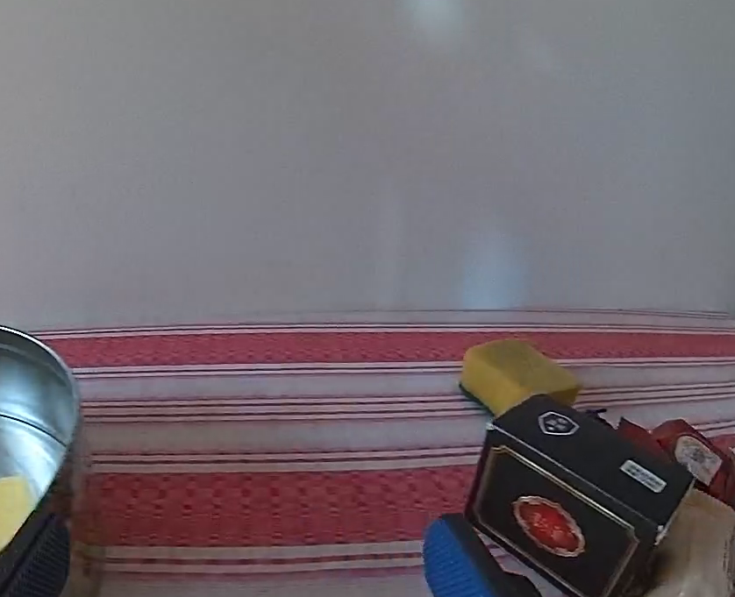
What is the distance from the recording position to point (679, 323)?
51.6 centimetres

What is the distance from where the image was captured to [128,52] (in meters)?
0.340

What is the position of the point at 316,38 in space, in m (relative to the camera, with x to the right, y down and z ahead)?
(-0.028, -0.194, 0.371)

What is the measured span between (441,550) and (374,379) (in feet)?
0.828

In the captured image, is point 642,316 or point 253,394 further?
point 642,316

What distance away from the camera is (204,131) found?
1.235 feet

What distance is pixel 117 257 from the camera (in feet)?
1.288

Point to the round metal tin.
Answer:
(55, 384)

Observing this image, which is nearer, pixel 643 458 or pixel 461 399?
pixel 643 458

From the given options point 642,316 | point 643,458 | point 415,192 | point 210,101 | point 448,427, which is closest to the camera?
point 643,458

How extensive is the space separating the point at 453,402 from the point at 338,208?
179 mm

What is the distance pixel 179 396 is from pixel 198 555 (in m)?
0.134

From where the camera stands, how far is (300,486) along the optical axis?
0.247 m

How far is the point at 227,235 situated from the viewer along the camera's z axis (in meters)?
0.410

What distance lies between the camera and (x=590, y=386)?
1.204 ft

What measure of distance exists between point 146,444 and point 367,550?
13.5 centimetres

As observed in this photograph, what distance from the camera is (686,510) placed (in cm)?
20.8

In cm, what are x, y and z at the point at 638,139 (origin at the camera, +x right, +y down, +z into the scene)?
(27.0, -15.8, 46.8)
